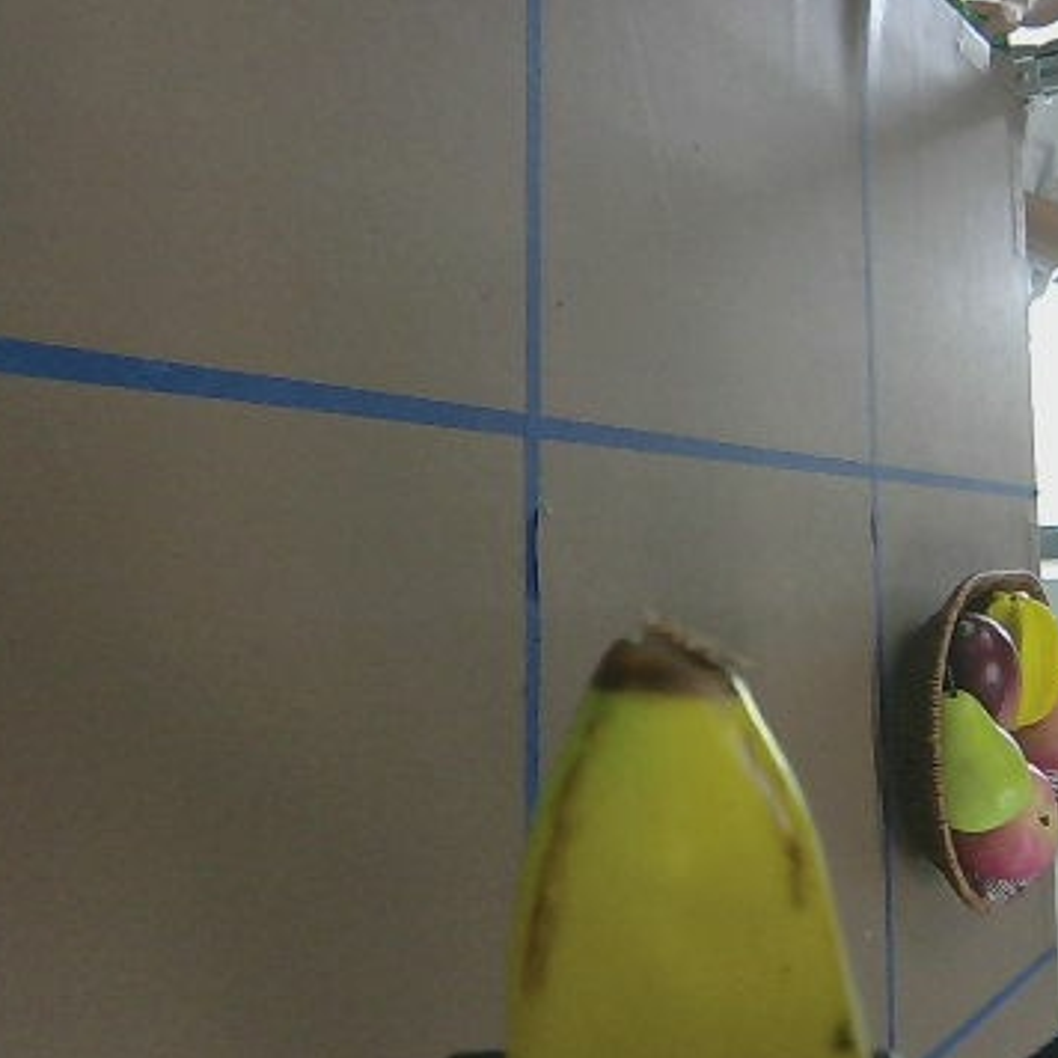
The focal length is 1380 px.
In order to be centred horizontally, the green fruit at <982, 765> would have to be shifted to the left.
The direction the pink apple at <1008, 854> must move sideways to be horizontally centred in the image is left.
